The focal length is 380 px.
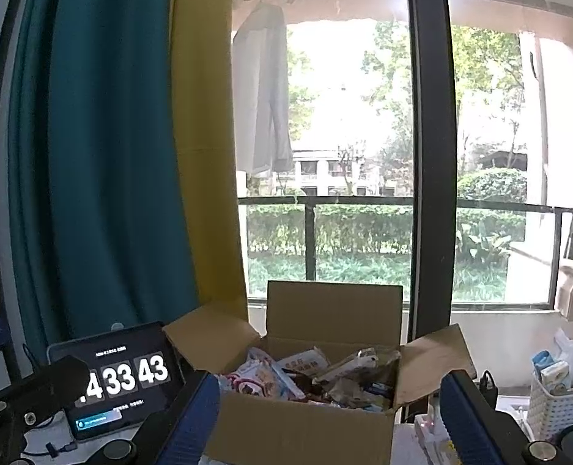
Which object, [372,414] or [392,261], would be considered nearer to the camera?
[372,414]

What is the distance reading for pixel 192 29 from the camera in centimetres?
55.9

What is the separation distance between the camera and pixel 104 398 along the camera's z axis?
0.573 meters

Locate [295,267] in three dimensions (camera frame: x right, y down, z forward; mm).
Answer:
(53, 203, 2203)

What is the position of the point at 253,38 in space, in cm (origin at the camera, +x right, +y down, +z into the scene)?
(-15.7, -82.3, 144.4)

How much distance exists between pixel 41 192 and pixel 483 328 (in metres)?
2.188

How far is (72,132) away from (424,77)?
64.5 centimetres

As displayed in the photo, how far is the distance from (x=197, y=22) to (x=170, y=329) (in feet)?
1.658

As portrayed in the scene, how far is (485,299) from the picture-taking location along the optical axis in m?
1.980

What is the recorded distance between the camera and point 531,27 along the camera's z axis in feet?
4.913

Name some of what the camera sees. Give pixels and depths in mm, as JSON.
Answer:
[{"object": "shirt", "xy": [265, 95], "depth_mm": 1390}, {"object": "snack packets", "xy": [311, 368], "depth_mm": 644}, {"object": "open cardboard box", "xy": [298, 440], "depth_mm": 446}]

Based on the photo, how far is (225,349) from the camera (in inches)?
24.21

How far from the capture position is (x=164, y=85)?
559 mm

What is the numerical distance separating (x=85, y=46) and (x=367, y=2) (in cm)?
122.2

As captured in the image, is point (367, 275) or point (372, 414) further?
point (367, 275)

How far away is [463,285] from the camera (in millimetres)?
2006

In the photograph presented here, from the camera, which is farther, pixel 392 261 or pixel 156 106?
pixel 392 261

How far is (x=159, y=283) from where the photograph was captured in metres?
0.661
